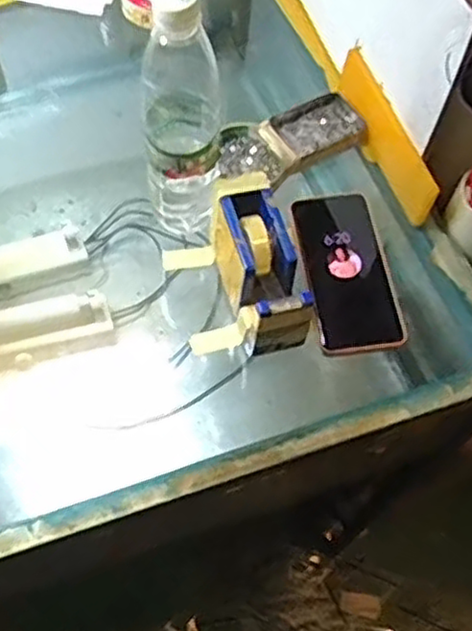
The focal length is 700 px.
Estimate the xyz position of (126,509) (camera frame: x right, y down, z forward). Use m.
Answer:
(-0.087, 0.155, 0.539)

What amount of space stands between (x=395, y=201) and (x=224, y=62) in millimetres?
448

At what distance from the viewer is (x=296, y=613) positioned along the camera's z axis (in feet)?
4.007

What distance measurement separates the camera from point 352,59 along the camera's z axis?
74.2 centimetres

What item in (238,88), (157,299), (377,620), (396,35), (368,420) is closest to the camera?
(368,420)

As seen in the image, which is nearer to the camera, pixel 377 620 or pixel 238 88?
pixel 238 88

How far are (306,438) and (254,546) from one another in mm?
749

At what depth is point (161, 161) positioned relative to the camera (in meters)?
0.590

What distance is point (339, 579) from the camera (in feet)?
4.111

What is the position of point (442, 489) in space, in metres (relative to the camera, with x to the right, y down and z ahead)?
(0.362, 0.307, 1.235)

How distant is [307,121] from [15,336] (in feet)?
1.253

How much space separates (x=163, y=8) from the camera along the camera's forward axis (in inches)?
19.11

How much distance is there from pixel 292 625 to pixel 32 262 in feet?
2.649

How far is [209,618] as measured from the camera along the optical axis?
118.8cm

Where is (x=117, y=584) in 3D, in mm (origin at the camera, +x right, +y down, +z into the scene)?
(-209, 476, 1181)

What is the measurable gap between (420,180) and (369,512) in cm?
78.9

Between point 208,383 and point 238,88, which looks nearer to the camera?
point 208,383

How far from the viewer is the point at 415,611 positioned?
1243 mm

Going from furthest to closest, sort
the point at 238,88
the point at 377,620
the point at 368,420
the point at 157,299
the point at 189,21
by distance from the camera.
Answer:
the point at 377,620, the point at 238,88, the point at 157,299, the point at 368,420, the point at 189,21

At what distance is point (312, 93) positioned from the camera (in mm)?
918

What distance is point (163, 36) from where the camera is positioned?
50.1 centimetres

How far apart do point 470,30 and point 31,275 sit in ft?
1.697

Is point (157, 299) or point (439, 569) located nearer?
point (157, 299)
